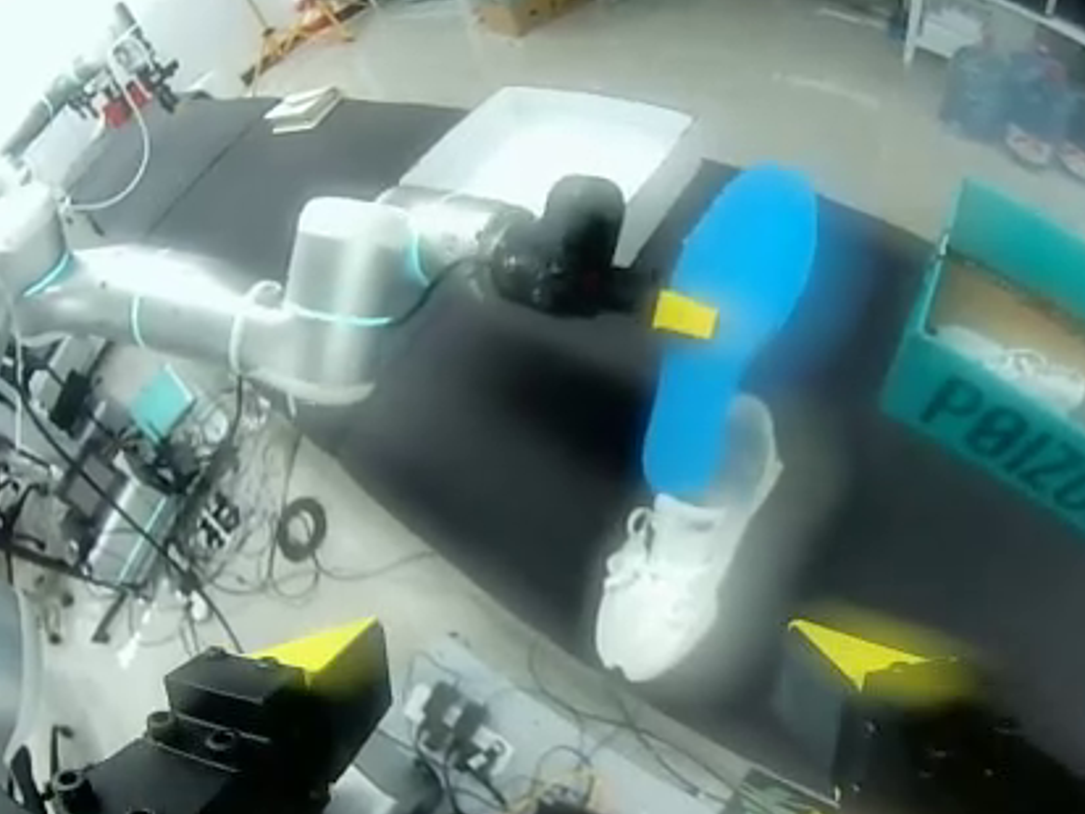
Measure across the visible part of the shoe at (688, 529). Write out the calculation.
Actual size ≈ 27.9 cm
Endpoints: (624, 673), (747, 398)
Size in pixels = √((747 - 624)² + (673 - 398)²) = 301 px
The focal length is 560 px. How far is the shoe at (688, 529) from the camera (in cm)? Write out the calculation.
Distance = focal length × actual size / size in pixels = 560 × 27.9 / 301 = 51.9 cm
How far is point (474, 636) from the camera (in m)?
1.307
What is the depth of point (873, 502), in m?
0.544
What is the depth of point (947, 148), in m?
1.762
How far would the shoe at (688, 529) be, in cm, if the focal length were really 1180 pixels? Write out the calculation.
Distance = focal length × actual size / size in pixels = 1180 × 27.9 / 301 = 109.4 cm
